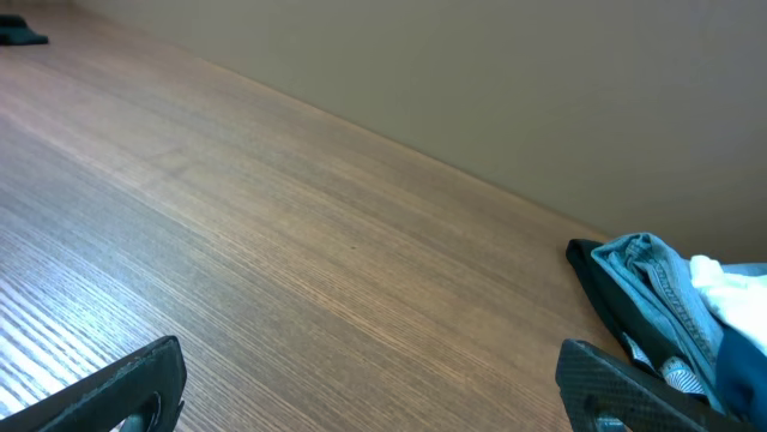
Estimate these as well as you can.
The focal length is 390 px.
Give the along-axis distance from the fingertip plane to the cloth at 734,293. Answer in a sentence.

For the fingertips to be even with the cloth at 734,293, the arm must advance 0.238 m.

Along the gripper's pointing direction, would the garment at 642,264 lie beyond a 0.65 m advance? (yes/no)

No.

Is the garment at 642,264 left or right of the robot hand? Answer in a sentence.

In this image, the garment at 642,264 sits on the gripper's right.

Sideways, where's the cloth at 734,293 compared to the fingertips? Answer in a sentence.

The sideways correction needed to align the end effector with the cloth at 734,293 is 0.341 m to the right.

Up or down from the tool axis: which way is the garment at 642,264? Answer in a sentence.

In the gripper frame, the vertical direction toward the garment at 642,264 is down.

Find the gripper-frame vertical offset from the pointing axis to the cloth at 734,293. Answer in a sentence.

The up/down offset of the cloth at 734,293 from the tool axis, in gripper coordinates, is 0.152 m down.

